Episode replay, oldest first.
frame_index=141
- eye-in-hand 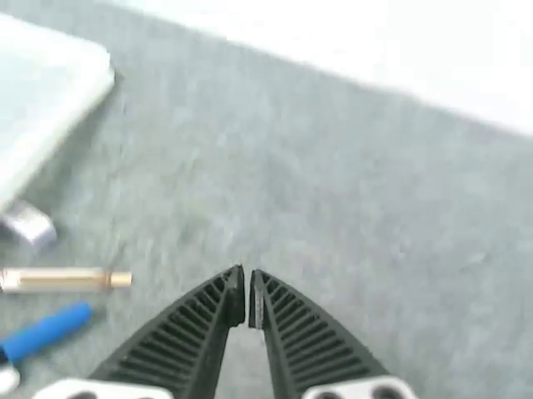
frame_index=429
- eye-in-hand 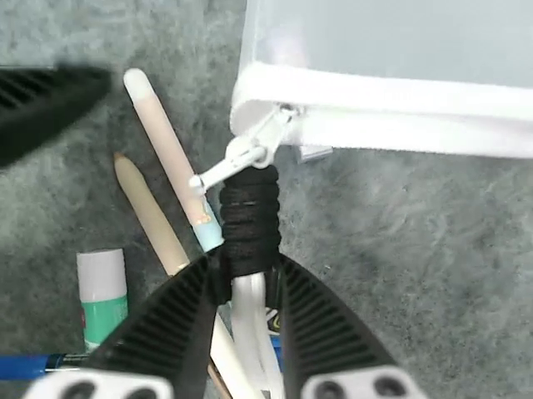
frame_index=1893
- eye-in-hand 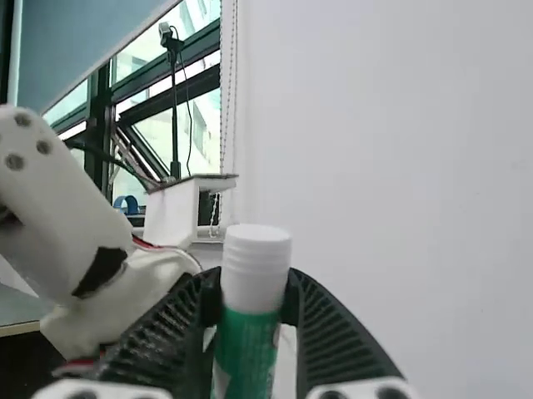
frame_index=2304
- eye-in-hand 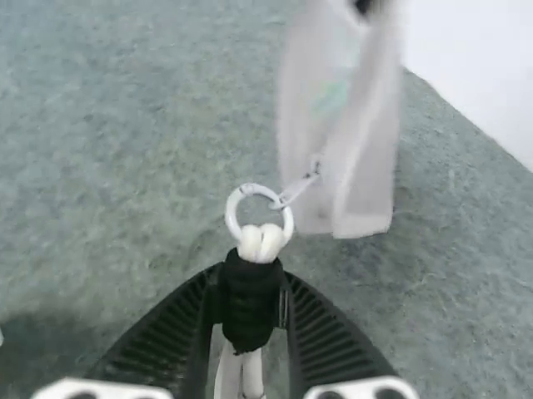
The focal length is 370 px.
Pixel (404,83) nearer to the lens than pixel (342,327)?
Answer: no
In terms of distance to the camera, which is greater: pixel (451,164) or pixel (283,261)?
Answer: pixel (451,164)
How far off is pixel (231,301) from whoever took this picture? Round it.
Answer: 12 centimeters
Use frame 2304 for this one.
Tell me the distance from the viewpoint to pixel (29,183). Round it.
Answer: 25 centimeters
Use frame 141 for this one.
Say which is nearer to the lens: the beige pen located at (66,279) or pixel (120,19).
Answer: the beige pen located at (66,279)
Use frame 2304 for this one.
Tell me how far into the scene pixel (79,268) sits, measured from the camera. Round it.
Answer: 23 centimeters
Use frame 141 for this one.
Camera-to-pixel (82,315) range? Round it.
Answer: 21 centimeters
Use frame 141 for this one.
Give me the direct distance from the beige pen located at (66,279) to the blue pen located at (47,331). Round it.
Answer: 3 centimeters
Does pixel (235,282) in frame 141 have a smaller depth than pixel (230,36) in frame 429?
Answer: yes
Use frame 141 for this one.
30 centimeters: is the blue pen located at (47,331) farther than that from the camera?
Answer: no
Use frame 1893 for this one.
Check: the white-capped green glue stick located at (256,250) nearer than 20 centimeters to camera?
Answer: yes
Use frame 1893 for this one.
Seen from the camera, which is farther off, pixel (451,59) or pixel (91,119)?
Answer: pixel (91,119)
